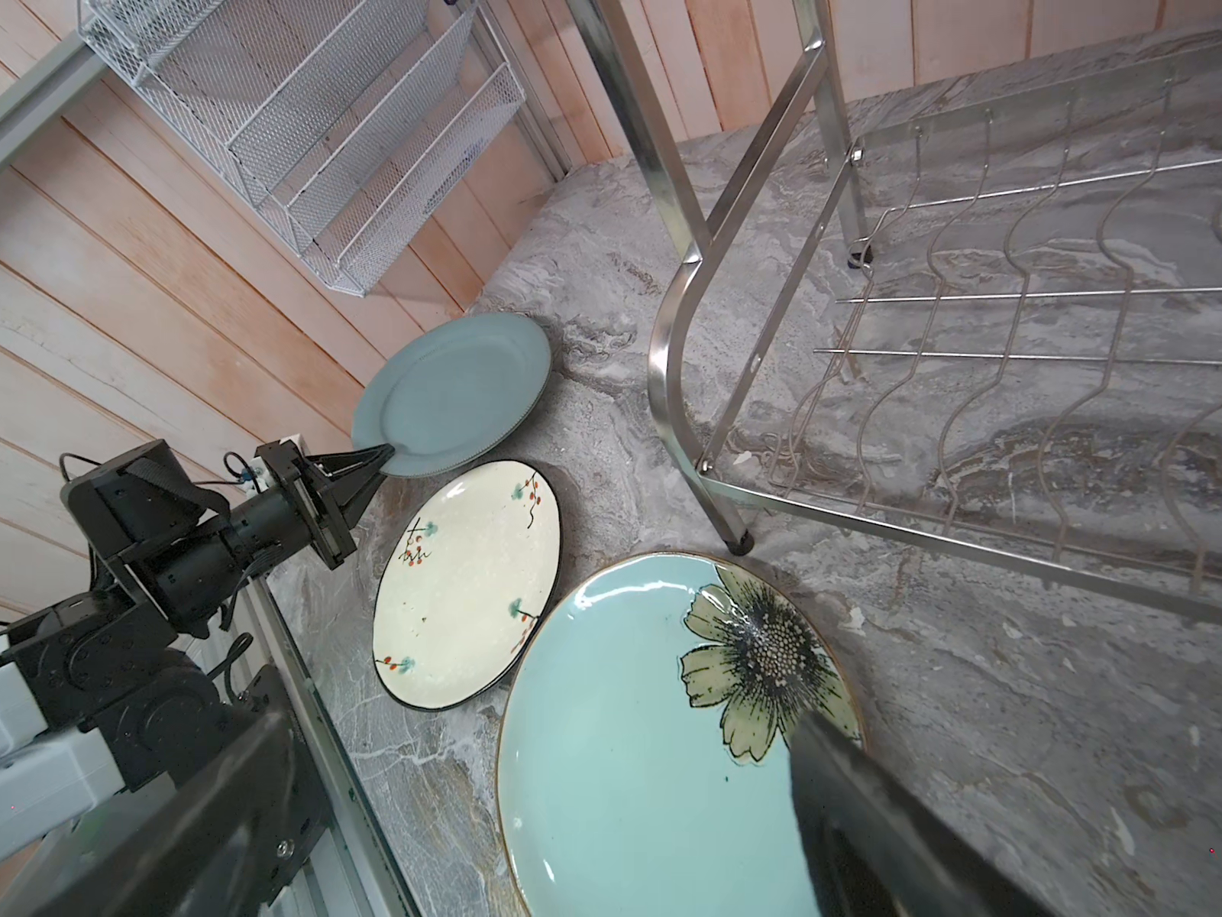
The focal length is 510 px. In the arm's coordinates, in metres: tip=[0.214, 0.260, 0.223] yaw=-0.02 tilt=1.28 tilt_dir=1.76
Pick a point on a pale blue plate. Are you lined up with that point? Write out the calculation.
Pale blue plate: at (642, 823)
Where the gripper would land if lowered vertically: (814, 874)
Gap right in the image ≈ -0.076 m
Gap up in the image ≈ 0.023 m
Image right, in the arm's axes = (cos(yaw), sin(yaw)) = (cos(-0.02), sin(-0.02)) = (1.000, -0.020)
Image up, in the arm's axes = (-sin(yaw), cos(yaw)) = (0.020, 1.000)
Move = gap right × image right + gap up × image up = -0.076 × (1.000, -0.020) + 0.023 × (0.020, 1.000) = (-0.076, 0.025) m
Target = tip + move = (0.214, 0.260) + (-0.076, 0.025) = (0.138, 0.285) m
Distance to move = √((-0.076)² + 0.025²) = 0.080 m
Lined up (within 0.02 m)? 0.080 ≥ 0.02, so no
